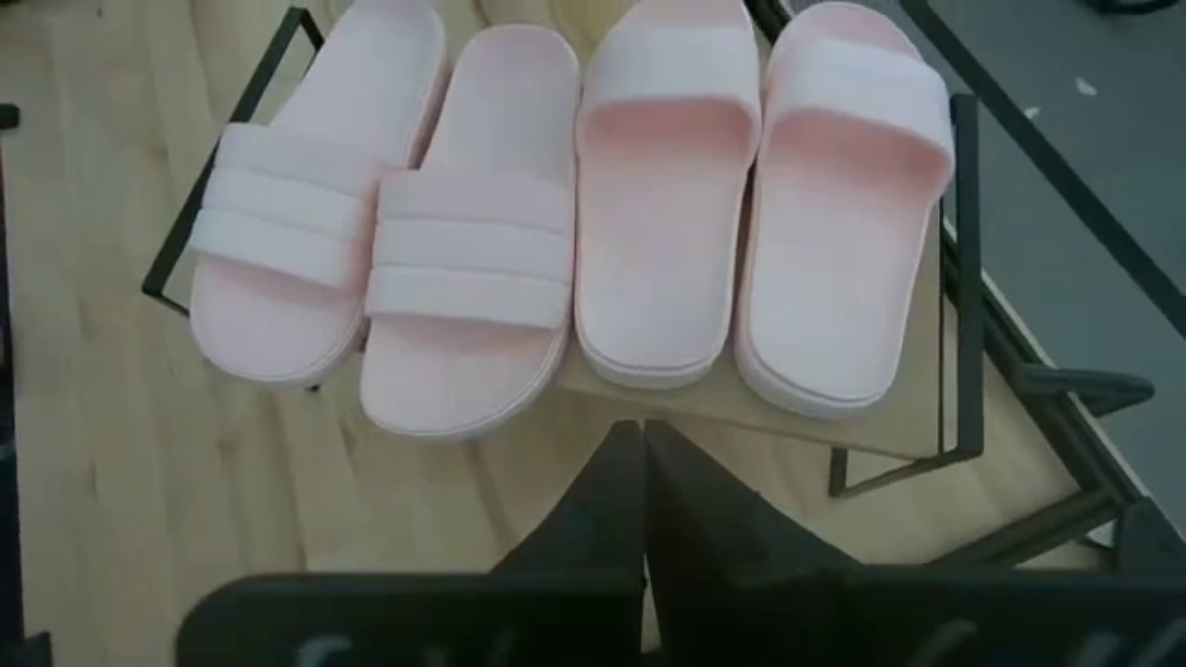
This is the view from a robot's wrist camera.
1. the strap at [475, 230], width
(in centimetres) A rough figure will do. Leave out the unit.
9
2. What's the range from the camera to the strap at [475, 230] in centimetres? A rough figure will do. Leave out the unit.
28
